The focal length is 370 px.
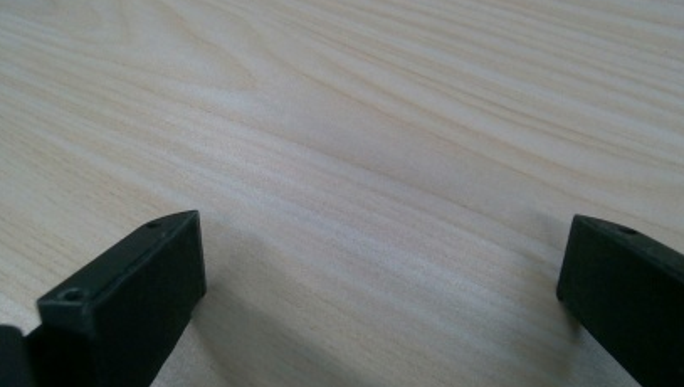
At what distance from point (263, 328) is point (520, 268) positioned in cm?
7.0

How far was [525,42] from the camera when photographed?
0.458ft

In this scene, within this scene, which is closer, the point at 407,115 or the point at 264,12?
the point at 407,115

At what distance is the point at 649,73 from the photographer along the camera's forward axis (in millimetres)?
132

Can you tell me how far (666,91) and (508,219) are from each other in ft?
0.268

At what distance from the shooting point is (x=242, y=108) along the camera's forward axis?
0.125m

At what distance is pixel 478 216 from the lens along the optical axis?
0.106 metres

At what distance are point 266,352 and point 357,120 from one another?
76 mm

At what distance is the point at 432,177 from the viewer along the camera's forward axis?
0.113 metres

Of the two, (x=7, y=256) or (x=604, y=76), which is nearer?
(x=7, y=256)

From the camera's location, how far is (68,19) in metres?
0.147

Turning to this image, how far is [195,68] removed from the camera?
13.4cm

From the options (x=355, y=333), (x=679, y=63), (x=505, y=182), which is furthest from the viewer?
(x=679, y=63)

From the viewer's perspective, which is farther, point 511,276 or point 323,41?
point 323,41

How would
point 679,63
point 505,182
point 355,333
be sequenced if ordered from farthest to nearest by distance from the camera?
point 679,63
point 505,182
point 355,333

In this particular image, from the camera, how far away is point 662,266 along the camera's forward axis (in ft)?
0.200

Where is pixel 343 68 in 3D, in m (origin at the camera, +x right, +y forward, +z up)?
(0.001, 0.134, 0.046)

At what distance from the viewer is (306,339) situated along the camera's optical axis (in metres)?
0.091

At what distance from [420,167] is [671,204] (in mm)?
75

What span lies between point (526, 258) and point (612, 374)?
0.032 metres

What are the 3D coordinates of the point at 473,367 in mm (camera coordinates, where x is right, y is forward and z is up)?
(32, 88, -42)

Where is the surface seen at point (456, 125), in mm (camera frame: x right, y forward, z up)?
(38, 122, 23)
